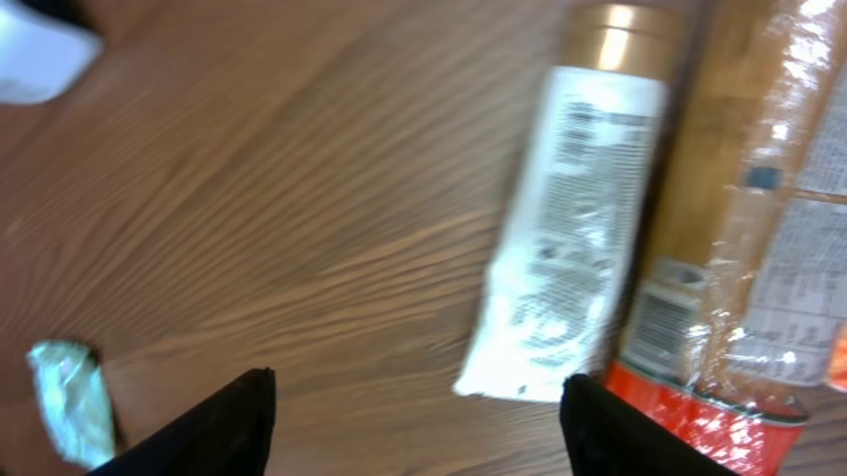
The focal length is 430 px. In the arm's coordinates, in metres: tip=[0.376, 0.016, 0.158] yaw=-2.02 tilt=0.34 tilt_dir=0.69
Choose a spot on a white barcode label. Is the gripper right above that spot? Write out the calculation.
White barcode label: at (666, 310)
Where the gripper would land: (503, 233)
Error right in the image ≈ 0.079 m
Error up in the image ≈ -0.030 m
Image right, in the arm's axes = (cos(yaw), sin(yaw)) = (cos(-2.02), sin(-2.02)) = (-0.434, -0.901)
Image up, in the arm's axes = (-sin(yaw), cos(yaw)) = (0.901, -0.434)
Move = error right · image right + error up · image up = 0.079 · (-0.434, -0.901) + (-0.030) · (0.901, -0.434) = (-0.061, -0.058) m
Target = tip + move = (0.376, 0.016) + (-0.061, -0.058) = (0.315, -0.042) m
Distance to move = √((-0.061)² + (-0.058)²) = 0.084 m
Lined up (within 0.02 m)? 0.084 ≥ 0.02, so no
